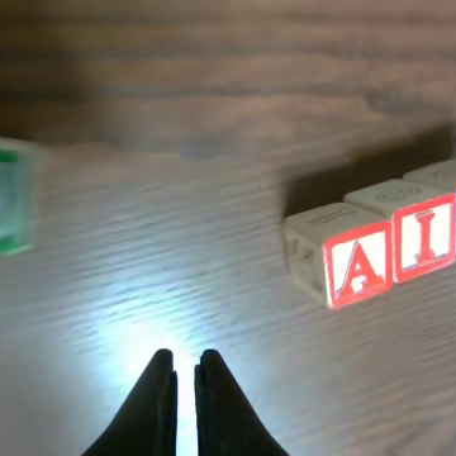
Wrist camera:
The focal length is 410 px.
Q: the cube @ (336, 234), width
A: 4 cm.
Q: Please tell me the depth of the cube @ (336, 234) as seen from the camera.
A: 15 cm.
